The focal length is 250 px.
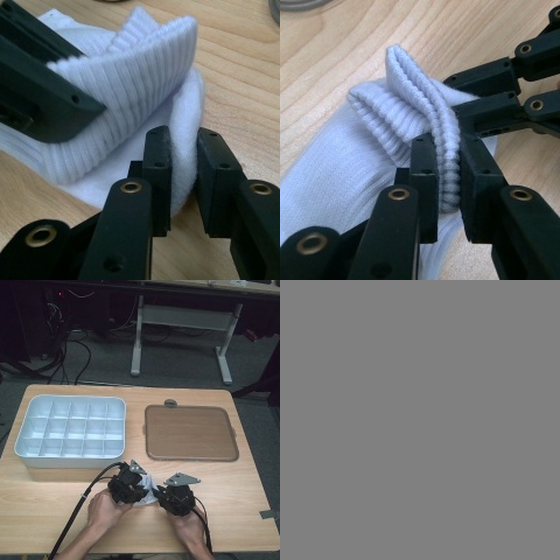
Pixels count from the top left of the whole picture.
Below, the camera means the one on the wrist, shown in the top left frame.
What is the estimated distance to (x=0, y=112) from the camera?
75 millimetres

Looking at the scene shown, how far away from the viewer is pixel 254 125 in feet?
0.395

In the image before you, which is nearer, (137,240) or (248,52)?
(137,240)

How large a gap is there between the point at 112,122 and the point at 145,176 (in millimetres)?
31

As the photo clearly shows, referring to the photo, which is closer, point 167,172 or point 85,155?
point 167,172

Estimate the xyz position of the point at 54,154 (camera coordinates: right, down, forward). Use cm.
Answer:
(-2.9, 0.5, 9.0)

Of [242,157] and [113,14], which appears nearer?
[242,157]

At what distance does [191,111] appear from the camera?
104 mm

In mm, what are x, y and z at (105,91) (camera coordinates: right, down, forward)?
(-12, -17, 88)

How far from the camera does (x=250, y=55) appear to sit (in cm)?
14.2

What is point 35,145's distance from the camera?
0.090m

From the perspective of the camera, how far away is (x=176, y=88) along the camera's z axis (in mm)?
118

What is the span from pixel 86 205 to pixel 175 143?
4.2 centimetres

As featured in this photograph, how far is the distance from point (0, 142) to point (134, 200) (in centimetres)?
5.8

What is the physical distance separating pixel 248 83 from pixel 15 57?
0.112 metres

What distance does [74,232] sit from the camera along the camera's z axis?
6.1cm

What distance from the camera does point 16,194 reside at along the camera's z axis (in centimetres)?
12.3
